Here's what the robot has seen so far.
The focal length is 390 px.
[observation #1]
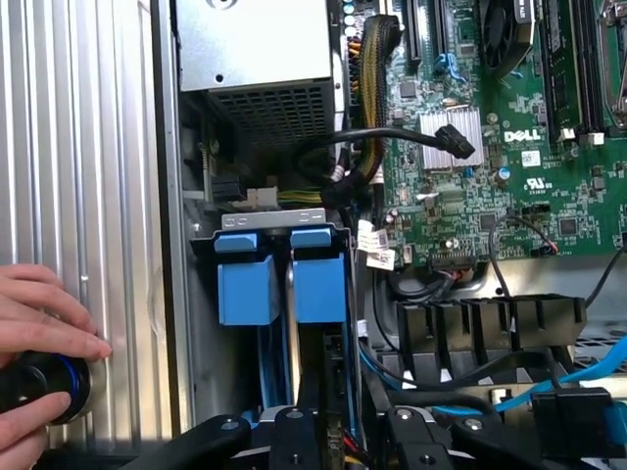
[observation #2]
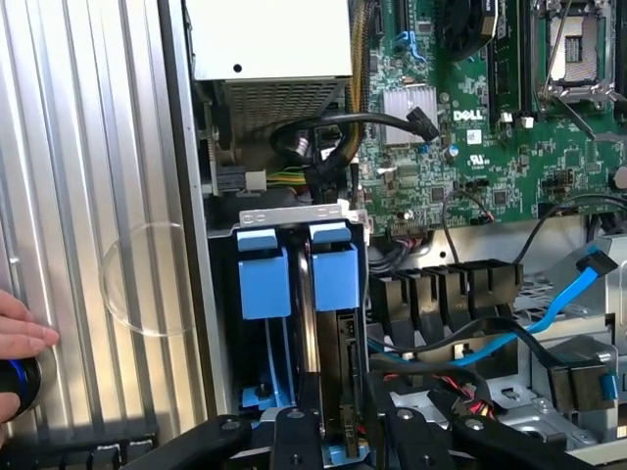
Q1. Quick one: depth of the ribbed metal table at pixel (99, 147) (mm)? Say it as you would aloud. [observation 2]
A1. two hundred ninety-nine millimetres

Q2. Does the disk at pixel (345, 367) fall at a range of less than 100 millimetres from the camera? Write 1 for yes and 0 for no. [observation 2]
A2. 0

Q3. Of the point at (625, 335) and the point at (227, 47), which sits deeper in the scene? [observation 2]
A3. the point at (625, 335)

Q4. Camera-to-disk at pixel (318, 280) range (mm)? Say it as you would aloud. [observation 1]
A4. one hundred sixty millimetres

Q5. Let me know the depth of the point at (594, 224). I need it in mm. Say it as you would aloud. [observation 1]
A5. two hundred eighty-five millimetres

